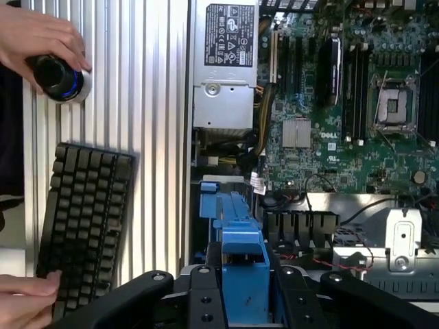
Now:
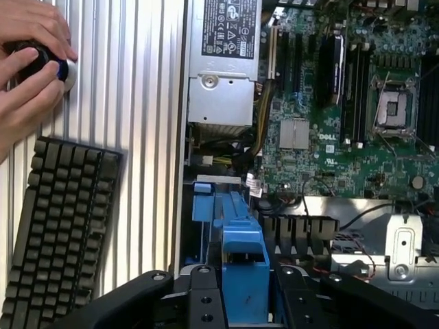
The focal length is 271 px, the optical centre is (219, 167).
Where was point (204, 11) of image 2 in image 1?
[205, 25]
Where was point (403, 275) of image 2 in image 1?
[404, 267]
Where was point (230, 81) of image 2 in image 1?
[231, 88]
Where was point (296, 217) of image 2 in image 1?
[299, 213]
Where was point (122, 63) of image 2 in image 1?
[132, 71]
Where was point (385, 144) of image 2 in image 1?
[385, 141]
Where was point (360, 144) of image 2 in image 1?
[361, 141]
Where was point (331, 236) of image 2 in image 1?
[333, 230]
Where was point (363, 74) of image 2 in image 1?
[362, 73]
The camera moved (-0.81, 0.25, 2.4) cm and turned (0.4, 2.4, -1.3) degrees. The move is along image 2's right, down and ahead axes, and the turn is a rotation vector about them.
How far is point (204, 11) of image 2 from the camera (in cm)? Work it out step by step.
Match in image 1: (205, 25)
Lens distortion: small
Without the rotation = (205, 25) rotated by (-0.4, -2.4, 1.3) degrees = (197, 27)
Shift in y = 27 − 11 = 16 px
Pixels from centre = 27 − 167 = -140 px
Depth = (focal length × move down − pixels from centre × move ahead) / shift = (271 × 0.25 − (-140) × 2.4) / 16 = (67.75 − (-336)) / 16 = 403.75 / 16 = 25.2 cm
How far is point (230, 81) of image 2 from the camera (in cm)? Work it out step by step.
Match in image 1: (231, 88)
Lens distortion: small
Without the rotation = (231, 88) rotated by (-0.4, -2.4, 1.3) degrees = (221, 90)
Shift in x = 221 − 230 = -9 px, too small to triangulate
Depth ≈ 26.1 cm
